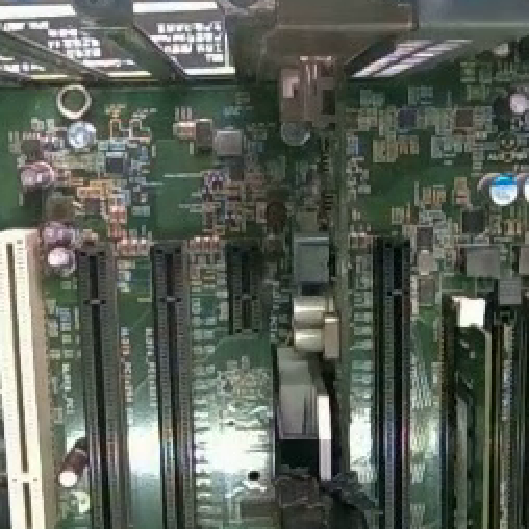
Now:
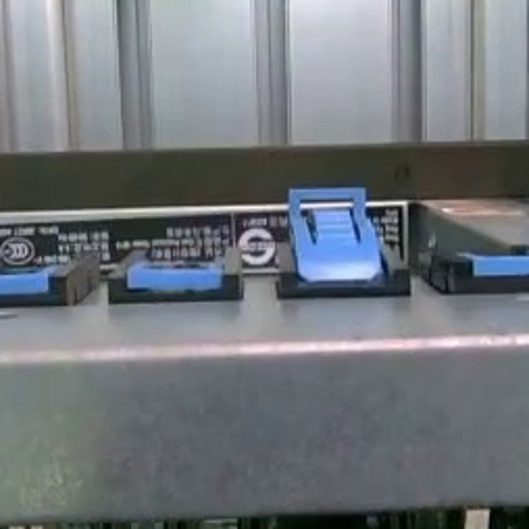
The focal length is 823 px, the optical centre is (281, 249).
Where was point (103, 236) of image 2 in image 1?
hidden
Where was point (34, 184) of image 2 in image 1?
out of view
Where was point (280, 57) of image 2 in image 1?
out of view
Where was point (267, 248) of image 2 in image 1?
hidden
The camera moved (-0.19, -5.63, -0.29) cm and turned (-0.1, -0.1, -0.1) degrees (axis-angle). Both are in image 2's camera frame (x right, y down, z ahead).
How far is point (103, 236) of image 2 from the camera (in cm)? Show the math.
Match in image 1: hidden, so can't triangulate
Estimated depth ≈ 22.6 cm
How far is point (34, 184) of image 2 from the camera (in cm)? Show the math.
Match in image 1: out of view, so can't triangulate
Estimated depth ≈ 22.5 cm
